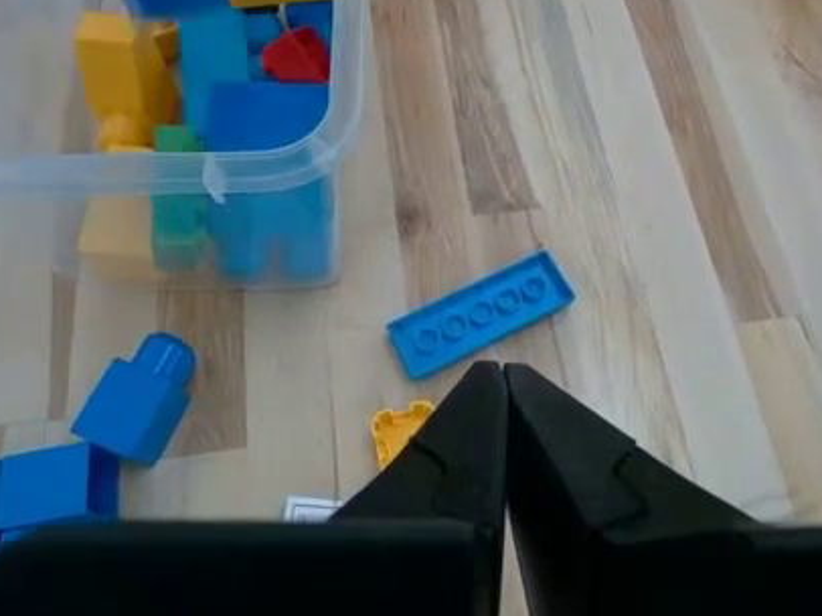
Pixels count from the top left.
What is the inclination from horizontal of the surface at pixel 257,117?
17°
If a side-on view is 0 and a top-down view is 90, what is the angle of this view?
69°
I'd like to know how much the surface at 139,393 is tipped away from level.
6°
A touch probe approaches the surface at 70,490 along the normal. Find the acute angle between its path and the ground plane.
88°
